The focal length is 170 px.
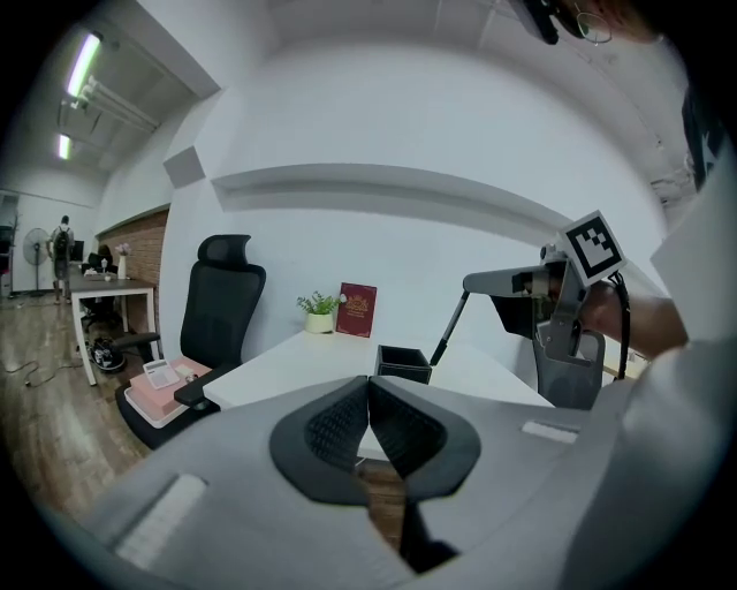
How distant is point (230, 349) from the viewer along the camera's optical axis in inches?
24.91

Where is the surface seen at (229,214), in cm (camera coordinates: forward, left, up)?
(84.5, 85.3, 47.9)

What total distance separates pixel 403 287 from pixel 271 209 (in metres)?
0.82

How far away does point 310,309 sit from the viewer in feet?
2.39

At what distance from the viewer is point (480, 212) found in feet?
2.49

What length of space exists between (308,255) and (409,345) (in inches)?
24.90

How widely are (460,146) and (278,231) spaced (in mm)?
980

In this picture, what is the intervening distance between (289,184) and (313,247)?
399 millimetres

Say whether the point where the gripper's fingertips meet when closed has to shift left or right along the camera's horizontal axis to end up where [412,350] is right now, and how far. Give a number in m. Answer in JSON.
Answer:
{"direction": "right", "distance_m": 0.080}

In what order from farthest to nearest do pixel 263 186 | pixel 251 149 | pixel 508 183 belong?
pixel 263 186 → pixel 251 149 → pixel 508 183

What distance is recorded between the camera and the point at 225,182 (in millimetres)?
740

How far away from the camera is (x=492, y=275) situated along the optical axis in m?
0.18

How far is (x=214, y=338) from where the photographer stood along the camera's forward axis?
2.092 feet

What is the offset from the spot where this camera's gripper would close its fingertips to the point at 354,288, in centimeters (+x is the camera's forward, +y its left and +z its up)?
(63.4, 7.2, 7.2)

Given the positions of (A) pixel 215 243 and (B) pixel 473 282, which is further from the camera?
(A) pixel 215 243

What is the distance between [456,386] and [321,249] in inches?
30.38

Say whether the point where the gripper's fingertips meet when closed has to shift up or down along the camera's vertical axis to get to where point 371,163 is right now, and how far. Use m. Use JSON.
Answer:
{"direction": "up", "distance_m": 0.594}

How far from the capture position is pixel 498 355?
30.28 inches

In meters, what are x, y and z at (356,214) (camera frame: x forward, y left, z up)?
(0.797, 0.060, 0.378)

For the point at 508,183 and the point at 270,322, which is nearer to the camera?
the point at 508,183

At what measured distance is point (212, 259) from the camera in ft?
2.26

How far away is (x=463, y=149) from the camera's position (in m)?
0.59

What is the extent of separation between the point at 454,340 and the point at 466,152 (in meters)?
0.89

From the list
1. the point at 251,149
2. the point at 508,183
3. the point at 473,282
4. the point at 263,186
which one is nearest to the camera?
the point at 473,282

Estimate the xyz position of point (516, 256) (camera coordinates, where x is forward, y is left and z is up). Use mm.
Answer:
(752, -785, 194)

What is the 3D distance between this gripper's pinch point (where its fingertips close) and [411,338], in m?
0.73
